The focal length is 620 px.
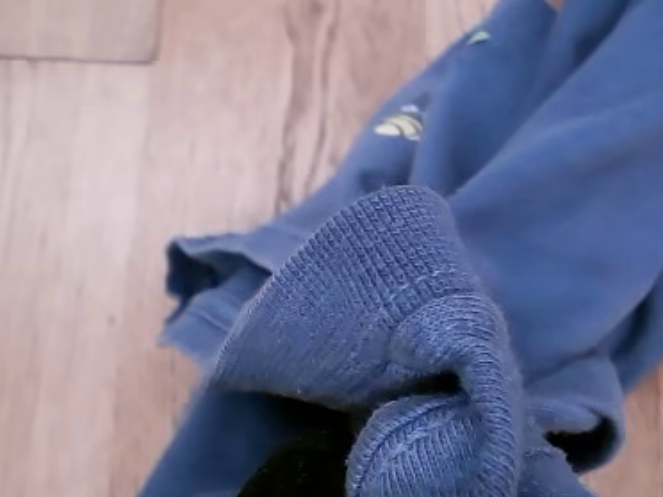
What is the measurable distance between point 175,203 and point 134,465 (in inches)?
4.48

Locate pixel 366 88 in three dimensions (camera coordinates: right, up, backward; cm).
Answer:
(1.7, 7.7, -30.2)

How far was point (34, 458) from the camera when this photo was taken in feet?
0.920

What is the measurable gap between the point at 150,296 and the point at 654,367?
0.756ft

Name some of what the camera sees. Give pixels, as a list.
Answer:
- T-shirt (426, 369)

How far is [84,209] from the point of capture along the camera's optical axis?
11.77 inches

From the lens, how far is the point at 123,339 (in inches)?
11.32

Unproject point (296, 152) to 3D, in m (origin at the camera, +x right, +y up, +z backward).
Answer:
(-0.015, 0.045, -0.298)

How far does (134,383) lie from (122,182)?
3.54 inches

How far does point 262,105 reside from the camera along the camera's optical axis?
11.95 inches

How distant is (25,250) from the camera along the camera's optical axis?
29.7 cm

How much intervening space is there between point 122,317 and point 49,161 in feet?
0.260

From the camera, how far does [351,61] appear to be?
1.001ft

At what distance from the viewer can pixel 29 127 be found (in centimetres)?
30.7

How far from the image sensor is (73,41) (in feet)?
1.032
